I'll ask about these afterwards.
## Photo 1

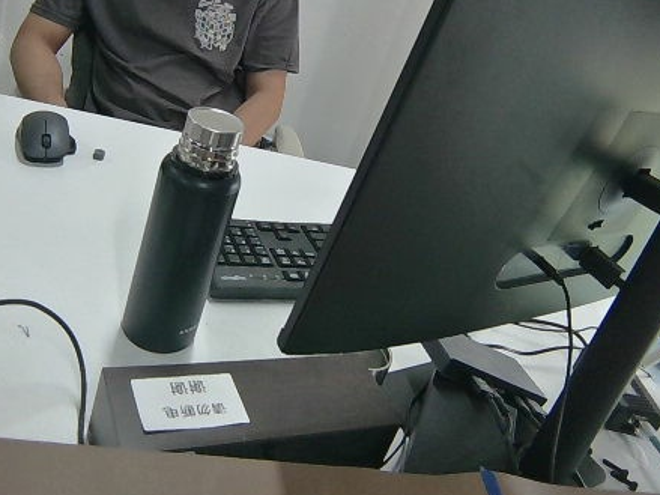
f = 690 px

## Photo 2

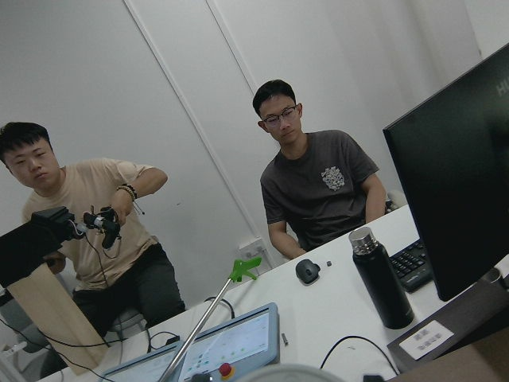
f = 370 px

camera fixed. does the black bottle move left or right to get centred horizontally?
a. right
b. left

b.

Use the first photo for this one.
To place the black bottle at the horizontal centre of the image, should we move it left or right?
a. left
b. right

b.

